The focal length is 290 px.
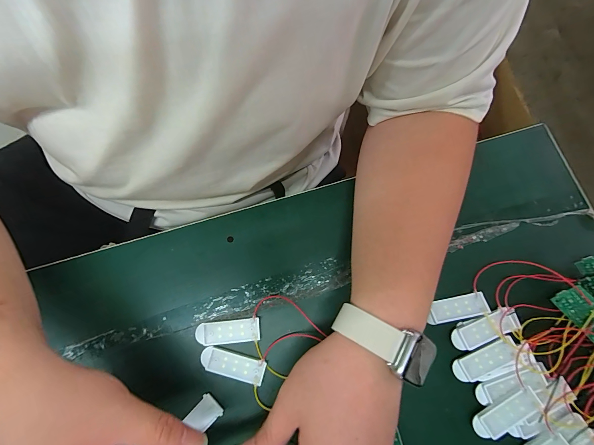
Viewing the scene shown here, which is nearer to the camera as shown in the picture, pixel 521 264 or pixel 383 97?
pixel 383 97

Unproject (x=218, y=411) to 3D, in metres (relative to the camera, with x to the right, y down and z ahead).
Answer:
(-0.067, 0.162, 0.248)

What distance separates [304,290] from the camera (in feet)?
0.92

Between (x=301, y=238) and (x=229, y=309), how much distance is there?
0.10 metres

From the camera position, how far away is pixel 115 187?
0.908 feet

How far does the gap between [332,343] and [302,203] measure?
5.79 inches

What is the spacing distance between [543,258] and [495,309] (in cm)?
7.7

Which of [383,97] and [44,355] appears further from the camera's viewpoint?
[383,97]

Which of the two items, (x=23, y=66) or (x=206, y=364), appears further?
(x=206, y=364)

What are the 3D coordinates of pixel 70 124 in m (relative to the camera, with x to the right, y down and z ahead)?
(-0.184, -0.080, 0.235)

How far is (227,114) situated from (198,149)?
0.148 ft

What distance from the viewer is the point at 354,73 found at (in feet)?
0.67

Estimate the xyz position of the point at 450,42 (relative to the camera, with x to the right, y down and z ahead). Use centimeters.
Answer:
(9.8, -11.5, 18.6)

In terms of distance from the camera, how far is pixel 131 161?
9.60 inches

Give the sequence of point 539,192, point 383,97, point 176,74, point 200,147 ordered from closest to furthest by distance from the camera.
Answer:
point 176,74 < point 200,147 < point 383,97 < point 539,192

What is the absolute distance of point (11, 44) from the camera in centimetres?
16.7

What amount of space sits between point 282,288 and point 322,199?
0.321 ft

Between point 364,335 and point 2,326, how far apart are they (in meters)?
0.23

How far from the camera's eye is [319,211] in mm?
296

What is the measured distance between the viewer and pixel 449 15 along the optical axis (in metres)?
0.17

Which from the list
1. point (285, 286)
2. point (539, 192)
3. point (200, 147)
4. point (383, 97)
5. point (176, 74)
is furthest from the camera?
point (539, 192)

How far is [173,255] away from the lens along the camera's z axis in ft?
0.94

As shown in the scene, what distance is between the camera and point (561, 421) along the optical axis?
24.5cm
